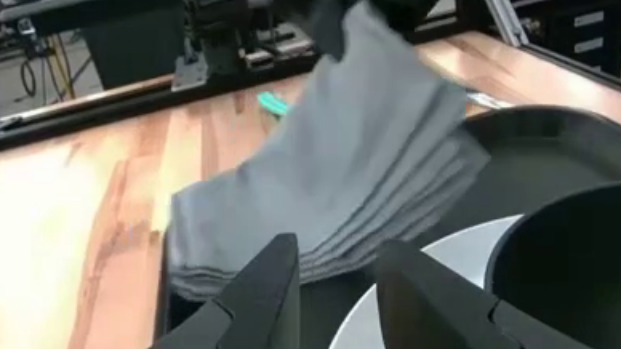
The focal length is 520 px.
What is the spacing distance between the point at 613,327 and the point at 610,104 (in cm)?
30.0

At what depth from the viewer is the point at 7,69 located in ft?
11.695

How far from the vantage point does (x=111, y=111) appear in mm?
687

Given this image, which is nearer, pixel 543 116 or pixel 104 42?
pixel 543 116

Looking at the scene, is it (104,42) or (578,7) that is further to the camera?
(104,42)

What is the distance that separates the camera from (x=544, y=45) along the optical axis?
74.1 cm

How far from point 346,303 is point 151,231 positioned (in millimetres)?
200

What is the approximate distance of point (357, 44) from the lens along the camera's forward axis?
0.313m

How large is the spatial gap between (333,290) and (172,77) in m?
0.524

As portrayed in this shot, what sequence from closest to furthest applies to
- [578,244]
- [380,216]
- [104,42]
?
[578,244], [380,216], [104,42]

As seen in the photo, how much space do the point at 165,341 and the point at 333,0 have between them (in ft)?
0.920

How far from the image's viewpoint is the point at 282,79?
695 mm

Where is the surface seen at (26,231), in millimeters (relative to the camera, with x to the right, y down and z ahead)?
(-268, 53, 477)

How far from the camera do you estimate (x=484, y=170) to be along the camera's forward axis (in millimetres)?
413

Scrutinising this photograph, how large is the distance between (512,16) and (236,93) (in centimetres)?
36.7

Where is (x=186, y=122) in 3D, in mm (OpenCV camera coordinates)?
(-153, -64, 632)

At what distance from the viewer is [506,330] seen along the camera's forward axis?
0.067 meters

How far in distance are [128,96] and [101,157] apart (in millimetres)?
156

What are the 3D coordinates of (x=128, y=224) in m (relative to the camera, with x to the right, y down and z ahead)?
(-0.161, 0.044, 0.452)

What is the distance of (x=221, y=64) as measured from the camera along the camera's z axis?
0.706 metres

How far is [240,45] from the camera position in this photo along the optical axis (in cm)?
70.2

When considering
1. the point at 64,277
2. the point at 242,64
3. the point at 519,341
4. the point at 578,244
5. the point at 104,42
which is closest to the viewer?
the point at 519,341

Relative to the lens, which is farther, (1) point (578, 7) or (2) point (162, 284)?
(1) point (578, 7)
